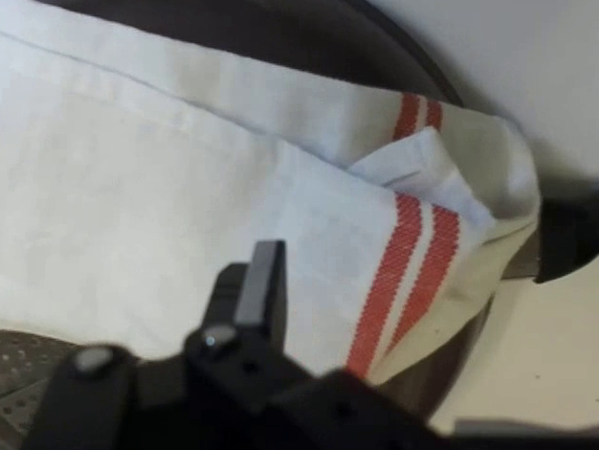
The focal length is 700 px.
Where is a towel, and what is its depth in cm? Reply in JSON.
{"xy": [94, 196], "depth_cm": 30.2}
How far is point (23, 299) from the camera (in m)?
0.312
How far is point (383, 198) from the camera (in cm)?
29.3
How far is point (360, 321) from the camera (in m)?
0.308
